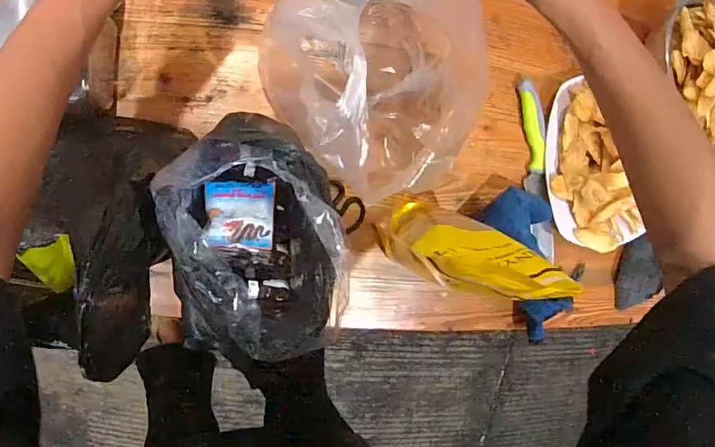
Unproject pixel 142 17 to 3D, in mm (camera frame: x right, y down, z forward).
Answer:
(-233, -232, 484)

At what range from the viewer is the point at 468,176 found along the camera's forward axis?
60.7cm

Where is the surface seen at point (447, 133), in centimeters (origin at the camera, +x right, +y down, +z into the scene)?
(6.6, -6.4, 35.5)

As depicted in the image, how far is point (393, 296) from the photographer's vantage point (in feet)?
1.937

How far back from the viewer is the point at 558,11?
0.252 metres

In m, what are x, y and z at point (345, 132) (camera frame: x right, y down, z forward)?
(-0.007, -0.057, 0.308)

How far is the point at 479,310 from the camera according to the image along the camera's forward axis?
0.635m

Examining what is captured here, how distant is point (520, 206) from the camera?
62.1 cm

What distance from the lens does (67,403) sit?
3.881 feet

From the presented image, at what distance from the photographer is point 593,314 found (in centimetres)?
70.8

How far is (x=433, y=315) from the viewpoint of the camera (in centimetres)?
61.4

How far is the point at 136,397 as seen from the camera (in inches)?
47.99
